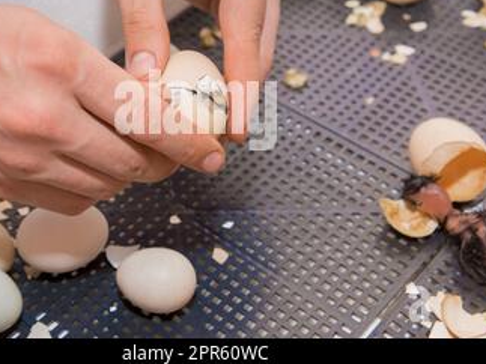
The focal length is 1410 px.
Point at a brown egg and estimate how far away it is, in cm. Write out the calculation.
Position in the image: (452, 157)
Endpoints: (419, 125), (485, 190)
Span in pixels = √((485 − 419)² + (190 − 125)²) = 93 px
True span ≈ 5.2 cm
Depth = focal length × true span ÷ span in pixels = 1410 × 5.2 ÷ 93 = 78.8 cm
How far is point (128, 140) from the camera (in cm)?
68.2
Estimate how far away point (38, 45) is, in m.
0.65
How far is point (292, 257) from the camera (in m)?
0.79
